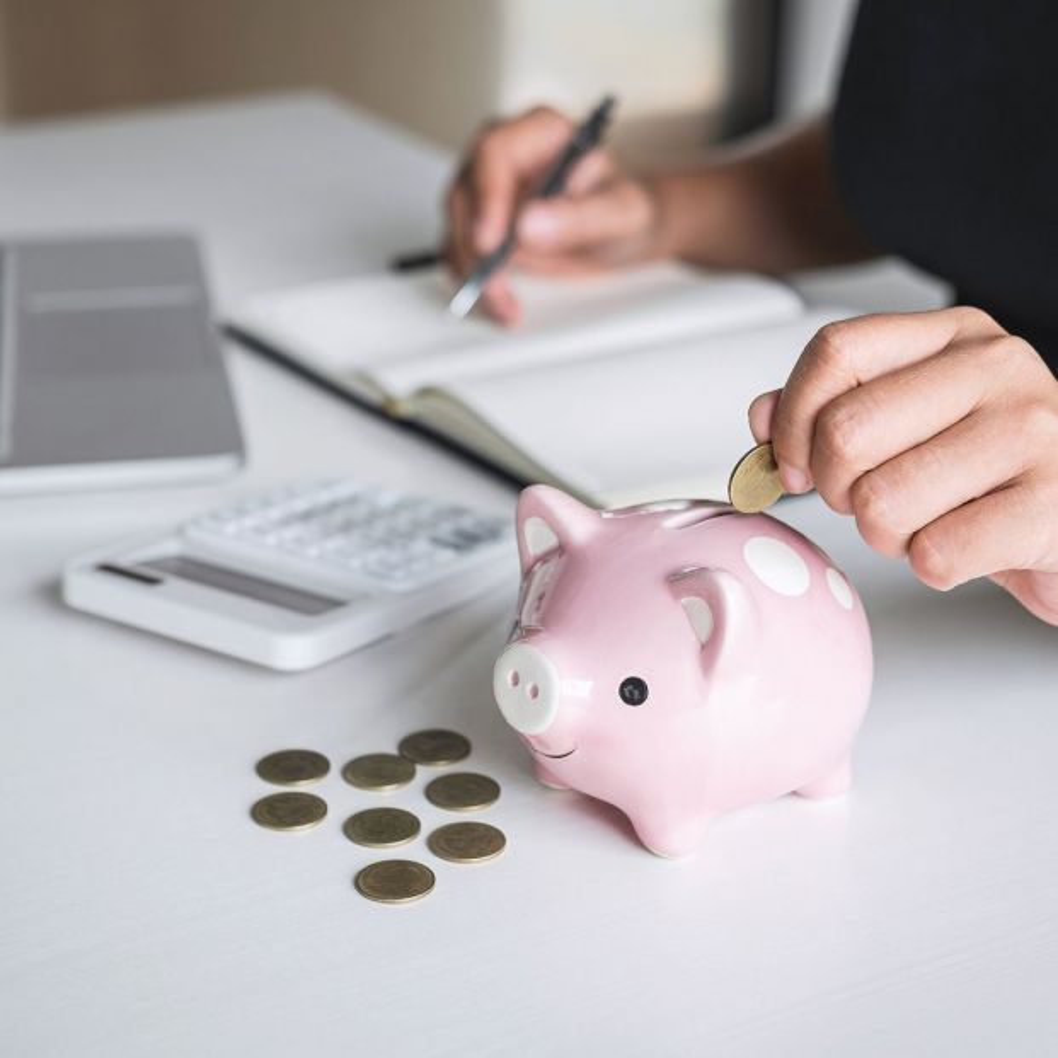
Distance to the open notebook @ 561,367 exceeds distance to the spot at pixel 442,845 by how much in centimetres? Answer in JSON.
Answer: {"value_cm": 26}
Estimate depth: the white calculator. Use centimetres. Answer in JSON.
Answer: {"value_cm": 86}
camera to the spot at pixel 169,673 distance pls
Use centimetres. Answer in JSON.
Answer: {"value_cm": 83}
